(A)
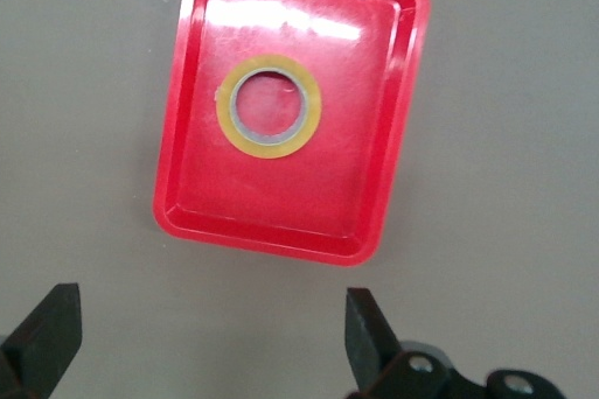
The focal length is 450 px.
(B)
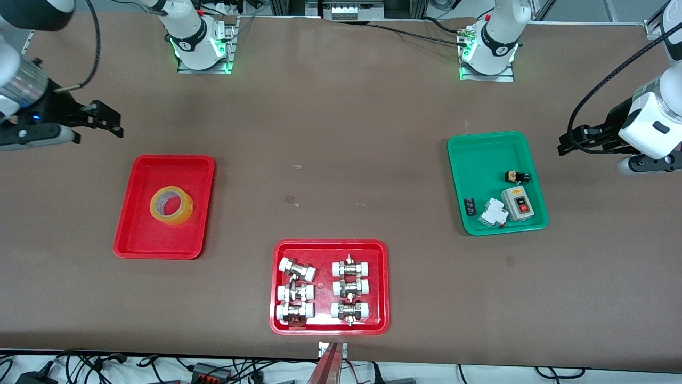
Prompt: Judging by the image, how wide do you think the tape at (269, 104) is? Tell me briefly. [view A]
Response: It's about 0.117 m across.

